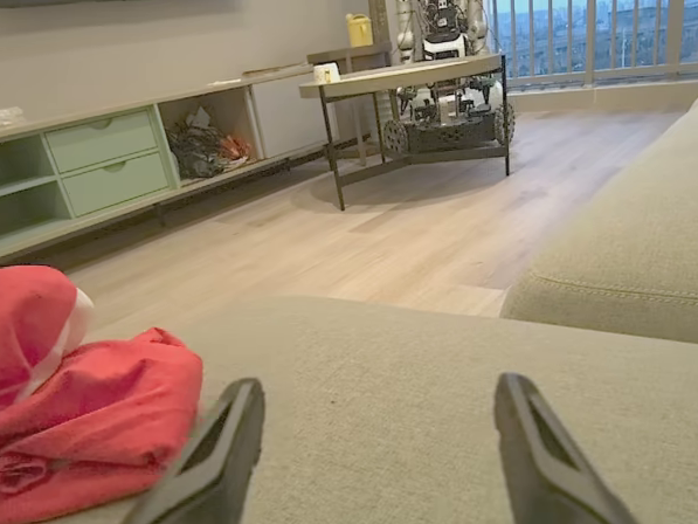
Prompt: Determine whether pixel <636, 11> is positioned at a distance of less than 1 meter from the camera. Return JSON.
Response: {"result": false}

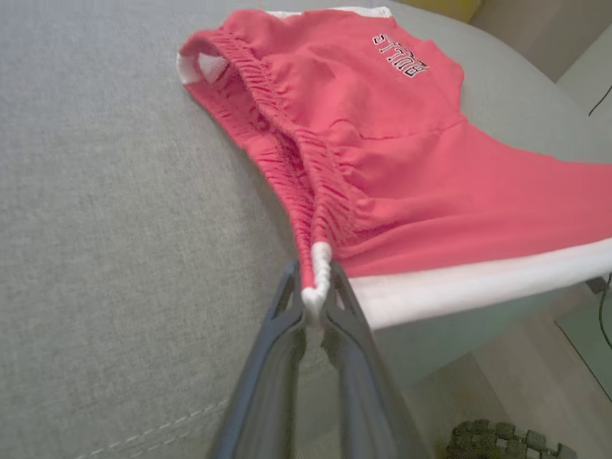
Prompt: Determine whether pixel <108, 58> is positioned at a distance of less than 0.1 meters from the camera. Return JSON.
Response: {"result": false}

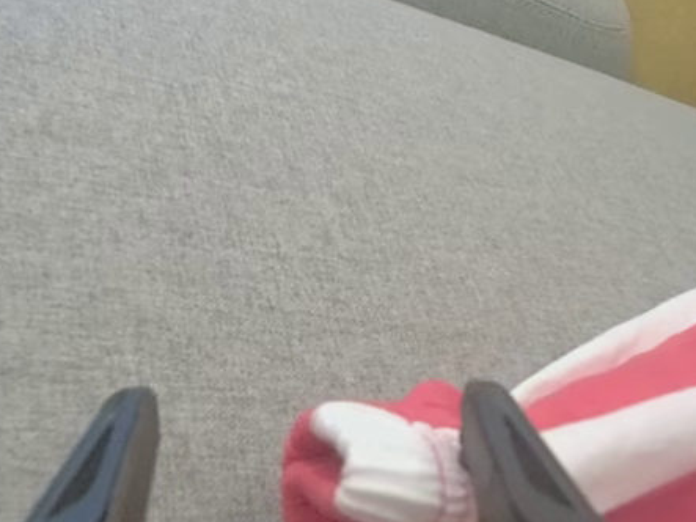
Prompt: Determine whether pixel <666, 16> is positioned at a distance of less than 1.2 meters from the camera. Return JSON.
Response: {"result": true}

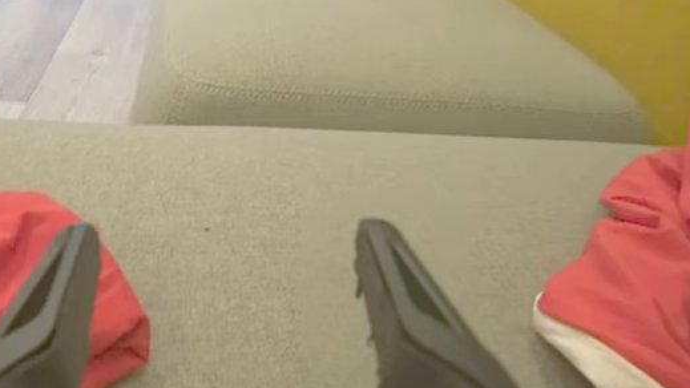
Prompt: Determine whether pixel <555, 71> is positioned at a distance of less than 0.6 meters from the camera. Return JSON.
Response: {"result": false}

